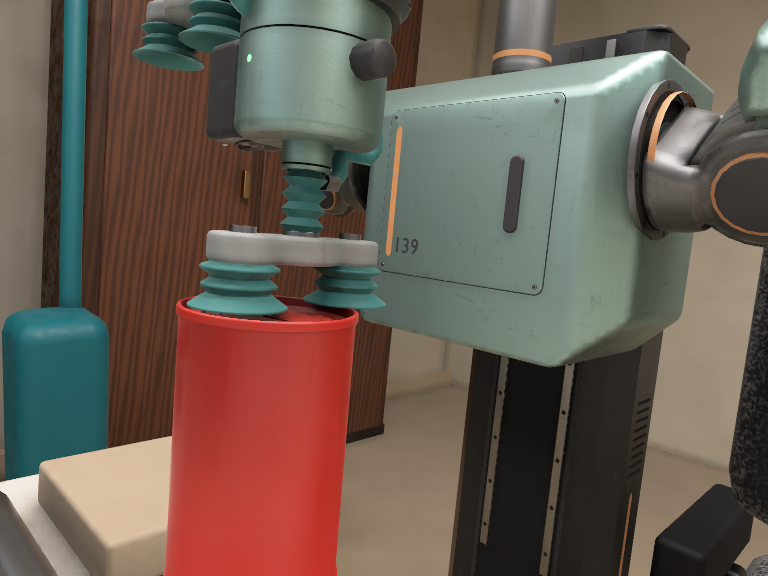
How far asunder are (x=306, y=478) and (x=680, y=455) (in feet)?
10.394

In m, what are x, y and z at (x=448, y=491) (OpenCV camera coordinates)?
(0.252, 0.794, 2.203)

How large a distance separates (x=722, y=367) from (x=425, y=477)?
5.125 ft

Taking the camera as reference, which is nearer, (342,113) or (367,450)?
(342,113)

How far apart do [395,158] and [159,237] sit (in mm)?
1435

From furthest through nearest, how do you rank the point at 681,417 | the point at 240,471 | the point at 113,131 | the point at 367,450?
the point at 681,417, the point at 367,450, the point at 113,131, the point at 240,471

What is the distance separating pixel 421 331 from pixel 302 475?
41.1cm

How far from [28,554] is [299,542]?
288mm

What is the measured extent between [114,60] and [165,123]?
0.221 meters

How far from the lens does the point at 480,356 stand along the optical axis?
765 millimetres

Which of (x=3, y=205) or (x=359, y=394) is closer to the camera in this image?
(x=3, y=205)

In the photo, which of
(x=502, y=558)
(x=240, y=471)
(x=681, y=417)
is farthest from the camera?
(x=681, y=417)

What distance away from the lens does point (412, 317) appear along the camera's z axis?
1.941 feet

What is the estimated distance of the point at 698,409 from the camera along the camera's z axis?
2.788 m

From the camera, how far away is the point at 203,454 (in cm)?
17.3

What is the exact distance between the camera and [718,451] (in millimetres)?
2728

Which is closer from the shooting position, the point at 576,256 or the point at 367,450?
the point at 576,256

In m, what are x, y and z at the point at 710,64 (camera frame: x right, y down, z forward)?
(1.587, -1.086, 2.745)

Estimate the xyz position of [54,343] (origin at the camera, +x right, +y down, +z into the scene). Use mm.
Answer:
(-732, 123, 1255)

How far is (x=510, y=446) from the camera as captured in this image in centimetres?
73.2

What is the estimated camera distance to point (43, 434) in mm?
1275

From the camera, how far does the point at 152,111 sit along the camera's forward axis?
69.48 inches

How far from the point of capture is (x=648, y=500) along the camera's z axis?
7.520 feet
